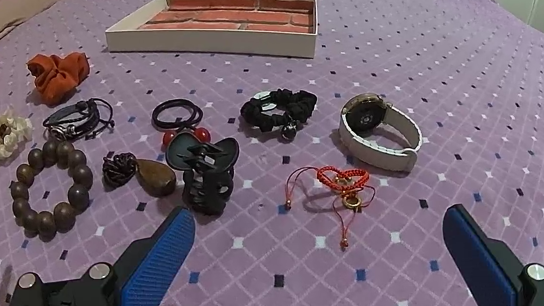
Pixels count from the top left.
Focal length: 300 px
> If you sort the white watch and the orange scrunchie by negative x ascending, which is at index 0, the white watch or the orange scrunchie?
the white watch
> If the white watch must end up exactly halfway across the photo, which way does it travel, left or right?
left
